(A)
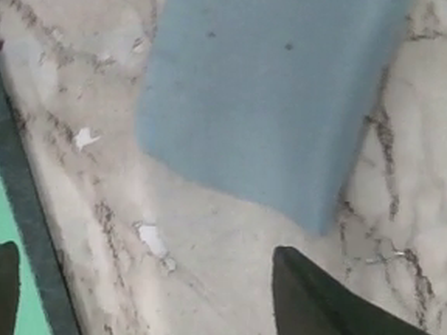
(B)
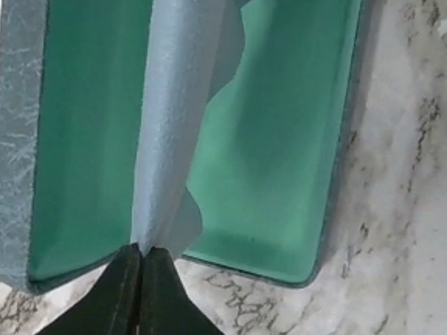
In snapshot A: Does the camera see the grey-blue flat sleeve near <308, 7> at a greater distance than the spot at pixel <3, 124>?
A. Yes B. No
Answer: B
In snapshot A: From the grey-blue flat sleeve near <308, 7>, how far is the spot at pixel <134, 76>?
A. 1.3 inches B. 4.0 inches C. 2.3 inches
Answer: C
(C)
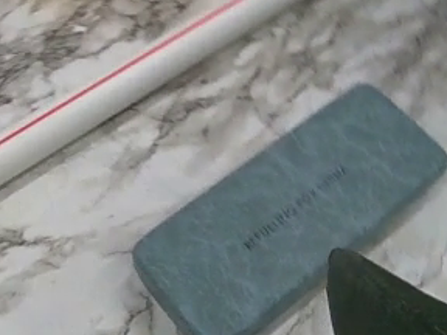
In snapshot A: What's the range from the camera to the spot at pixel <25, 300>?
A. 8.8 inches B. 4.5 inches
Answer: A
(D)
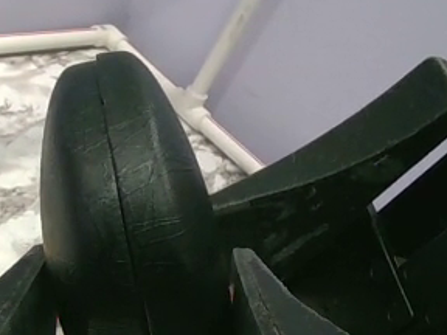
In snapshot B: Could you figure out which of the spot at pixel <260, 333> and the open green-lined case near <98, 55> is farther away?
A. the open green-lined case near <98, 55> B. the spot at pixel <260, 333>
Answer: B
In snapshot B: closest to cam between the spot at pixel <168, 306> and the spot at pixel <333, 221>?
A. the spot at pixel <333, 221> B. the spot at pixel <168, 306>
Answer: B
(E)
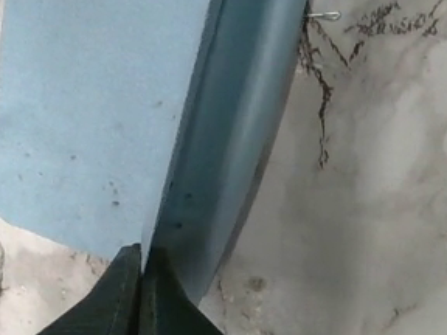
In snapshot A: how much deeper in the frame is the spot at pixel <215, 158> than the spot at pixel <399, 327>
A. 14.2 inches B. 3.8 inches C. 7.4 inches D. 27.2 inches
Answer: B
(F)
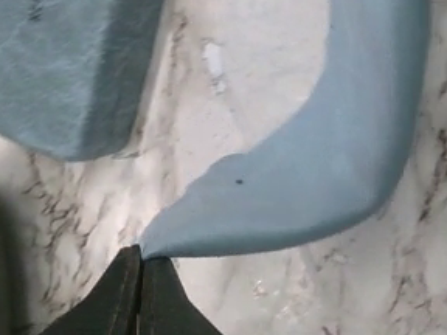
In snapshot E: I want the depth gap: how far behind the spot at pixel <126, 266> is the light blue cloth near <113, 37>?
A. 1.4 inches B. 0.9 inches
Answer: B
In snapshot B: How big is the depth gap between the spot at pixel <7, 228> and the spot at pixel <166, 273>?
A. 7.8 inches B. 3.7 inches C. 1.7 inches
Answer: C
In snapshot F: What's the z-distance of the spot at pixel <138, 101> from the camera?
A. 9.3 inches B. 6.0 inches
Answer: A
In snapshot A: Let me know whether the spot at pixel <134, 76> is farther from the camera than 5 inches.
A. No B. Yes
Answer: B
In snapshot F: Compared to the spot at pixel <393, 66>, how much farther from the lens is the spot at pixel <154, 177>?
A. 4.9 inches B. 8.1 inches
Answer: A
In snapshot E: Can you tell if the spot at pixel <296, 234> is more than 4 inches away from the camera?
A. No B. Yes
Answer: B
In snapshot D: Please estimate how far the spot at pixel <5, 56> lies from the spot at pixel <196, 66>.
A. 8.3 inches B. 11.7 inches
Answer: B
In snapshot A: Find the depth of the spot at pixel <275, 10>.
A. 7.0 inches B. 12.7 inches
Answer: A
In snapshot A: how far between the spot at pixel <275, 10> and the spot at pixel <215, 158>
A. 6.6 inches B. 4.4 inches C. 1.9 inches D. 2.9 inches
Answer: C
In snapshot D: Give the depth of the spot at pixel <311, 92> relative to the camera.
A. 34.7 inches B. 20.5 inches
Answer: A
